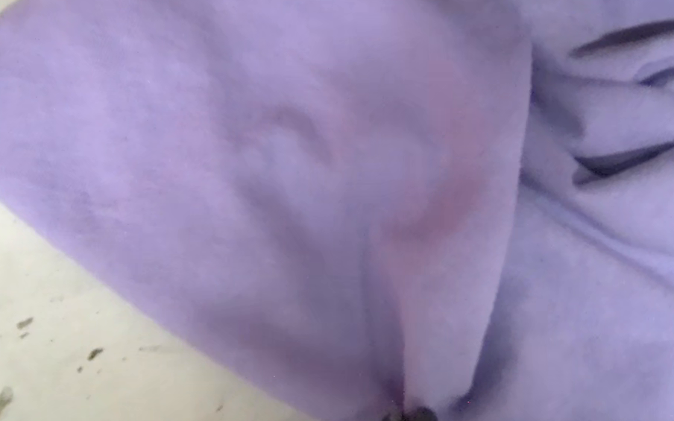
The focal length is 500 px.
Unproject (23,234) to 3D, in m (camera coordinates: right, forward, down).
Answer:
(-0.064, 0.117, 0.004)

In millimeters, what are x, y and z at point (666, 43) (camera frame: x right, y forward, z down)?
(73, 100, -35)

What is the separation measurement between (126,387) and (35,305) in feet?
0.08

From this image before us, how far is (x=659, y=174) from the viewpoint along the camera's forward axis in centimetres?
9.8

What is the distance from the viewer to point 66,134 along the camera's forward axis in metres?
0.11

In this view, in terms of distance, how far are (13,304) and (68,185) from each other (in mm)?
24

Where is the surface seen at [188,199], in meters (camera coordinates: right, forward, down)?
(-0.030, 0.111, -0.003)

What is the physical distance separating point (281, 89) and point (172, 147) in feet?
0.08

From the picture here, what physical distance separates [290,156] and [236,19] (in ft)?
0.10

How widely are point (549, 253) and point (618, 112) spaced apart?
33mm

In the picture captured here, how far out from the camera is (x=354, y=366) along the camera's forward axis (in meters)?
0.11

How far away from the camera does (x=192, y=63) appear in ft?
0.37

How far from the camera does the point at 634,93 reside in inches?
4.01

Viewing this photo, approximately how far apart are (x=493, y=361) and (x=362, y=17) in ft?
0.24

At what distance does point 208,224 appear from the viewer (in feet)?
0.36

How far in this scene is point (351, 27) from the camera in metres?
0.11

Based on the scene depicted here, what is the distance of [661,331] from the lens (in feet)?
0.32

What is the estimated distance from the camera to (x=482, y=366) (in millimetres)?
102
